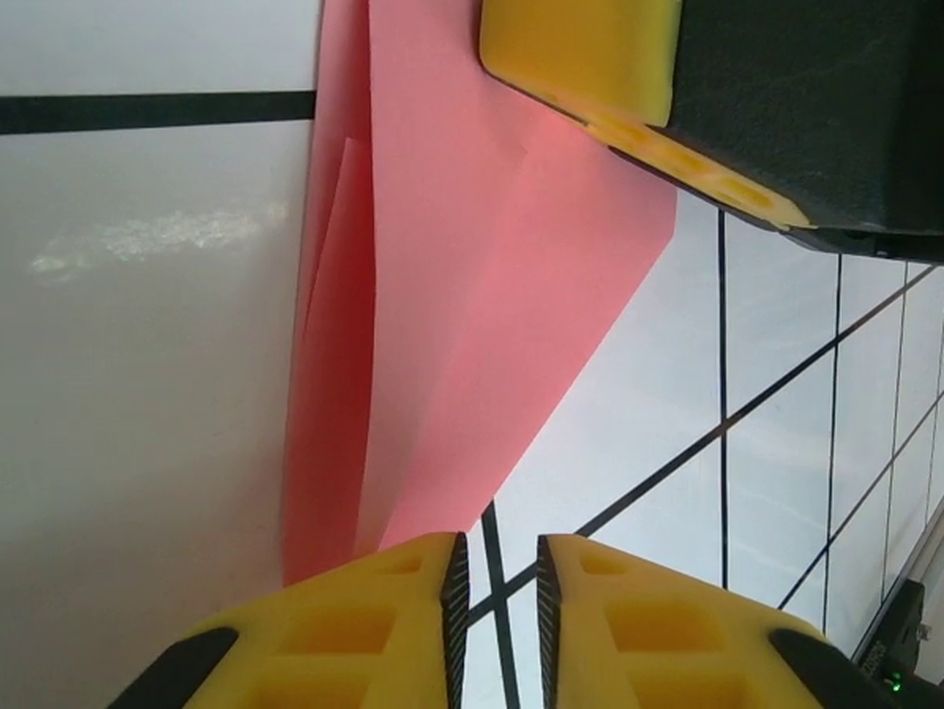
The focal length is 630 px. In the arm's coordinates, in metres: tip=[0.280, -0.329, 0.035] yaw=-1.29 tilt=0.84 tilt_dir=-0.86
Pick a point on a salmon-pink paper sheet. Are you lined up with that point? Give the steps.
Salmon-pink paper sheet: at (516, 239)
Spot straight below the gripper: (401, 510)
Gap right in the picture: about 0.028 m
Gap up in the picture: about 0.048 m
Picture right, in the arm's axes = (cos(yaw), sin(yaw)) = (cos(-1.29), sin(-1.29)) = (0.277, -0.961)
Picture up, in the arm's axes = (-sin(yaw), cos(yaw)) = (0.961, 0.277)
Move = gap right * picture right + gap up * picture up = 0.028 * (0.277, -0.961) + 0.048 * (0.961, 0.277) = (0.054, -0.014) m
New position = tip + move = (0.280, -0.329) + (0.054, -0.014) = (0.334, -0.343) m
Length of the move = sqrt(0.054^2 + (-0.014)^2) = 0.056 m
Lined up (within 0.02 m)? 0.056 >= 0.02, so no
